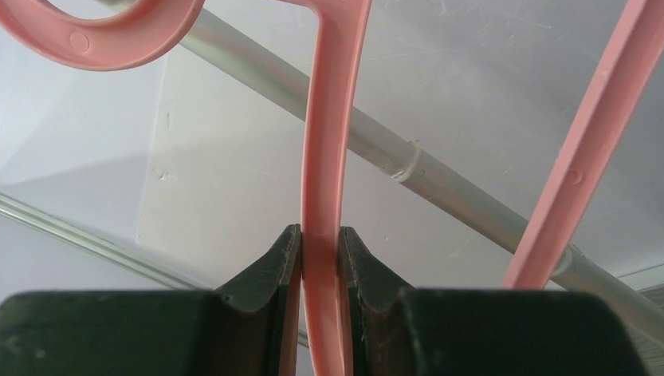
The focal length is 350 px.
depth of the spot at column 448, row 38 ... 0.283 m
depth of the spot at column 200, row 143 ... 0.447 m
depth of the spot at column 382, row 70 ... 0.316 m
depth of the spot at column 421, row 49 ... 0.294 m
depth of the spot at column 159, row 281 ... 0.766 m
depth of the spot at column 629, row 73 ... 0.115 m
